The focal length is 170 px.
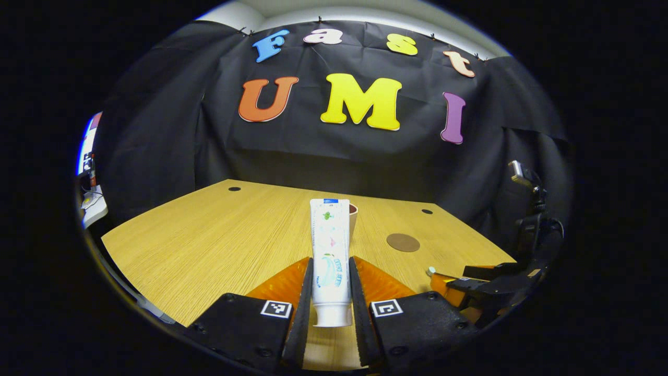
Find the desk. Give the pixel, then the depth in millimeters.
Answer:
(209, 240), 273 millimeters

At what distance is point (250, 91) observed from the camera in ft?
1.977

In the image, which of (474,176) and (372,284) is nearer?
(372,284)

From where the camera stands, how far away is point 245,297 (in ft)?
0.212

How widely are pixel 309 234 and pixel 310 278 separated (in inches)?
10.92

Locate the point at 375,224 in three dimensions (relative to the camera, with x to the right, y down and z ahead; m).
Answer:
(0.127, 0.107, 0.469)

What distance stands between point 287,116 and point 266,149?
0.612 feet

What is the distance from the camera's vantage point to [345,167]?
68.8cm

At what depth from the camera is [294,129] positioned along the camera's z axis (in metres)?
0.652

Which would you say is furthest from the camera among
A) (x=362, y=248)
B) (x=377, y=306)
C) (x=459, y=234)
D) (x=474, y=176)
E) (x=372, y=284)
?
(x=474, y=176)

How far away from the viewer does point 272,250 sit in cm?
30.0

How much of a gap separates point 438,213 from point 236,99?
111.3cm

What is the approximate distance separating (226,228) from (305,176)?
434mm

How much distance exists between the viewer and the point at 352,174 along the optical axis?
0.695 m

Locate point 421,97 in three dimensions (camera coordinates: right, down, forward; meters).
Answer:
(0.410, -0.490, 0.568)

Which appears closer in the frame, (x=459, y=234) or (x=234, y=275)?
(x=234, y=275)

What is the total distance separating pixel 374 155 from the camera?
66.3 cm

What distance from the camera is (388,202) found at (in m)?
0.677

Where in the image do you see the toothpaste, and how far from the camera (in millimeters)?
(330, 245), 127 millimeters
